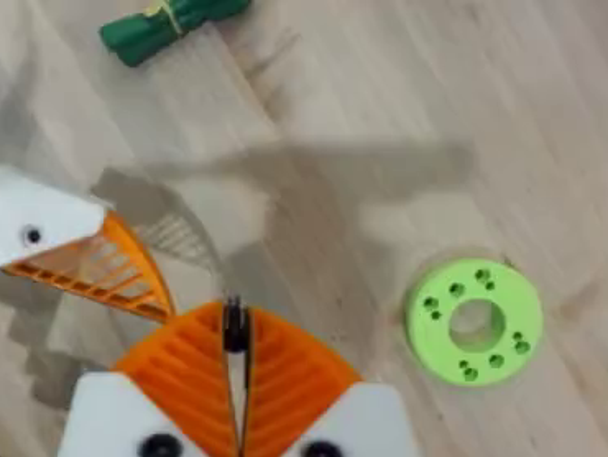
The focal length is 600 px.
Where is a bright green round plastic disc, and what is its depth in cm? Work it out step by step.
Position in the image: (475, 359)
Edges: (406, 323), (541, 323)
Apparent span = 541 - 406 = 135 px
Real span ~ 8.9 cm
Distance = focal length * real span / apparent span = 600 * 8.9 / 135 = 39.6 cm
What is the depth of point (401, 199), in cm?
41.2
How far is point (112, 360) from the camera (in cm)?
44.7
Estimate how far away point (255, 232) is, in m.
0.421
